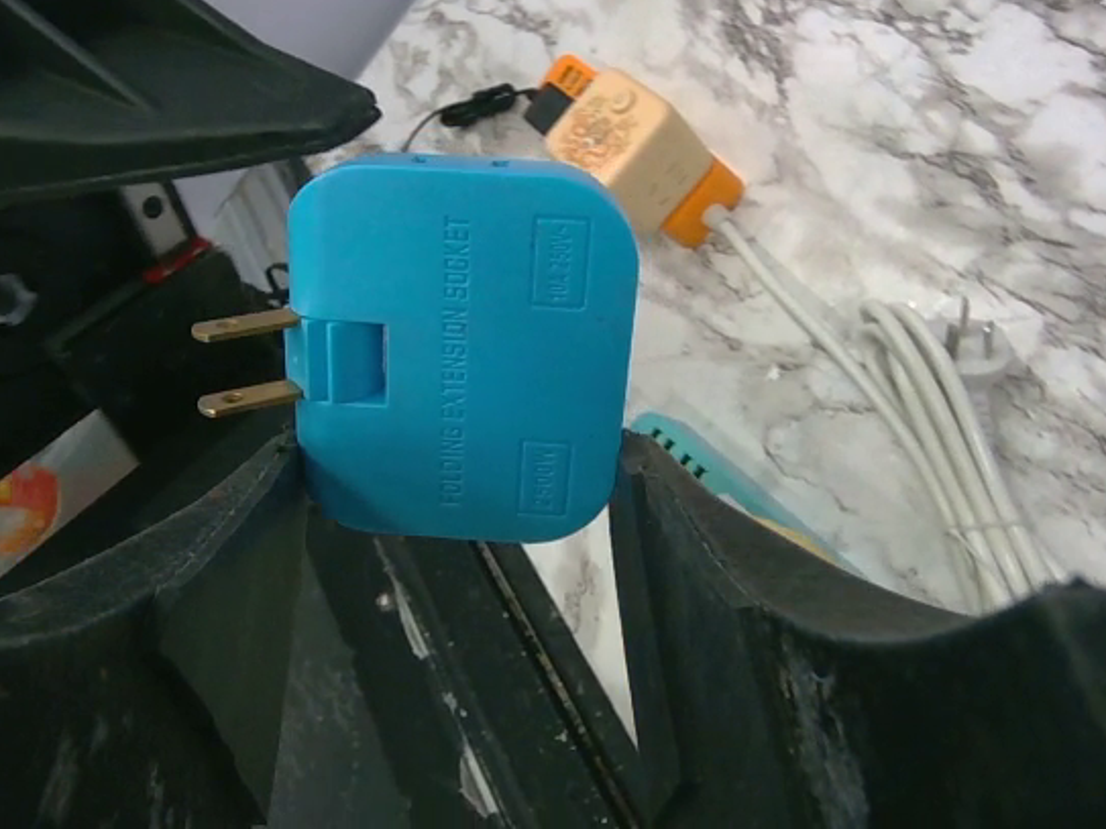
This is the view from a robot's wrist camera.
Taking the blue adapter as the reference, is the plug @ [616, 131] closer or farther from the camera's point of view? farther
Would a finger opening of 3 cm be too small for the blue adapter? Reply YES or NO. YES.
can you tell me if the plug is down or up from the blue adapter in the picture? up
